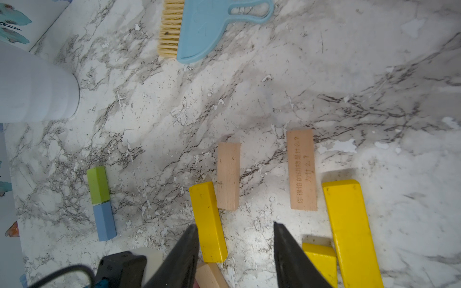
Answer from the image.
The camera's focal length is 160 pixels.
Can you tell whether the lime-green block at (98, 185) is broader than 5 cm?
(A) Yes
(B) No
B
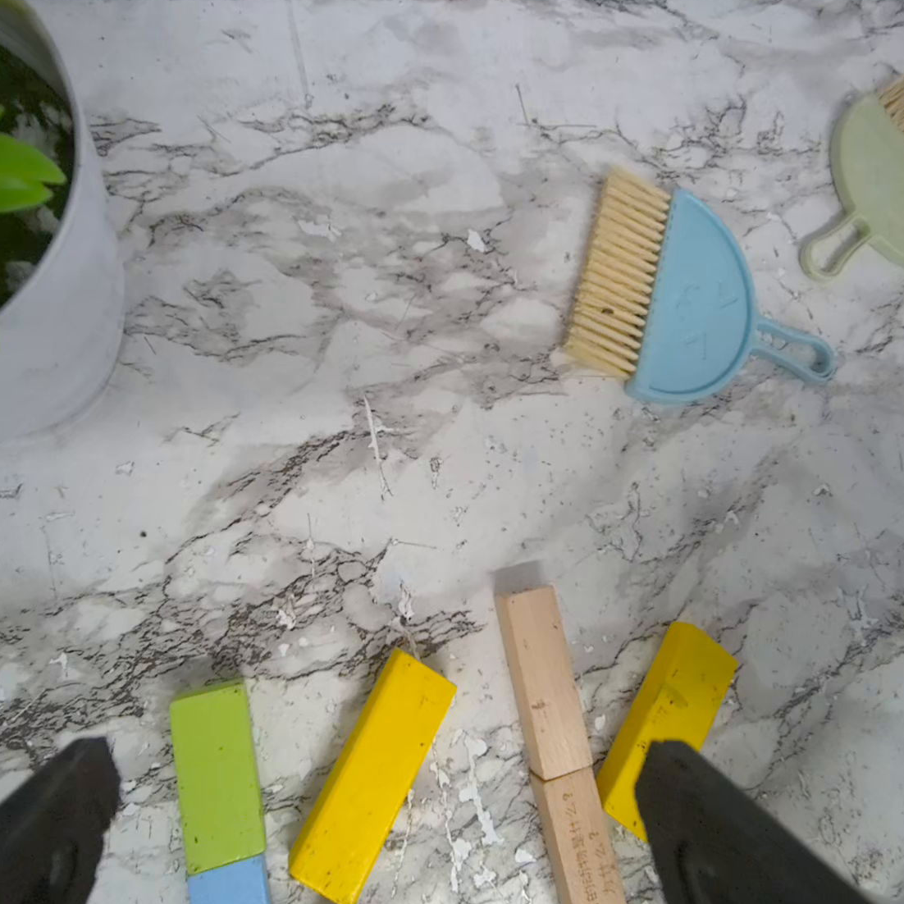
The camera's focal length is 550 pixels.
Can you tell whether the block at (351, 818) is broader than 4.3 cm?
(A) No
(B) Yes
A
